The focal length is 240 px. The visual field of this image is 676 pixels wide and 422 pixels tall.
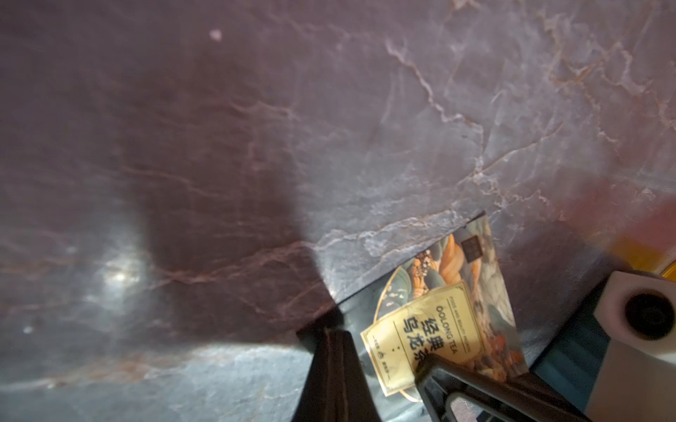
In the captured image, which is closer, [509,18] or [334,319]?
[509,18]

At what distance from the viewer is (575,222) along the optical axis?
0.142m

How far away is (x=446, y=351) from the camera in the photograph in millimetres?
107

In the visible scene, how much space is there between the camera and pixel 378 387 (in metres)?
0.110

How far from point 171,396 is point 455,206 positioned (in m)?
0.118

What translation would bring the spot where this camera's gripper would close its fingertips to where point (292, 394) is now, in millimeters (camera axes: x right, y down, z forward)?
(-18, 24, 7)

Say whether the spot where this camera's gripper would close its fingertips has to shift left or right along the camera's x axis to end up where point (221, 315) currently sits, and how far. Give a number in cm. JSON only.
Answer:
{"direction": "left", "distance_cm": 3.4}

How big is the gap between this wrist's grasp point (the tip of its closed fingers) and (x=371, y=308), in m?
0.020

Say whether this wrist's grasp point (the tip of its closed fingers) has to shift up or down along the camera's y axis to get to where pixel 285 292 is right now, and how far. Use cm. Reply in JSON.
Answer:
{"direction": "up", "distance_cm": 2.5}

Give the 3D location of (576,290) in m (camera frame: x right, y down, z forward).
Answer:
(0.199, 0.063, 0.195)

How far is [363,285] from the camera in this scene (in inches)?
3.58

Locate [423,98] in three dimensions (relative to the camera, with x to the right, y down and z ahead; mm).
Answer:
(26, -30, 68)

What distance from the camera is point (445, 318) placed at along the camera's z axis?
10.5 centimetres

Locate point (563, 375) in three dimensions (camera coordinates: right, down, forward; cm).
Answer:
(20.6, 14.0, 21.3)

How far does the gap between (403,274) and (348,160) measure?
0.173ft

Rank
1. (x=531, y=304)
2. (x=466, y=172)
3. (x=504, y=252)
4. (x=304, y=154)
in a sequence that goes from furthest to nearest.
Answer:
(x=531, y=304) → (x=504, y=252) → (x=466, y=172) → (x=304, y=154)

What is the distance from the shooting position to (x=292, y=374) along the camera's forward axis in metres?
0.096

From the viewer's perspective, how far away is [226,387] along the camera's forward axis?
0.085m

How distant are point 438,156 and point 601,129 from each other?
0.097m

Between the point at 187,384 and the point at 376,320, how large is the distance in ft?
0.229

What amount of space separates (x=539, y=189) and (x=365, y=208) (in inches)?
3.70

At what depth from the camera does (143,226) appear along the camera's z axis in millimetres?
54

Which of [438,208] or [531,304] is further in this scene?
[531,304]

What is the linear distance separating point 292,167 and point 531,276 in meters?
0.167

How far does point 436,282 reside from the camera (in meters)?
0.101

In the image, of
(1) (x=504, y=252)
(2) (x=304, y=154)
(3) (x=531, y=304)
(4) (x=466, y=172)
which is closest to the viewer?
(2) (x=304, y=154)

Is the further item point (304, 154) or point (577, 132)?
point (577, 132)
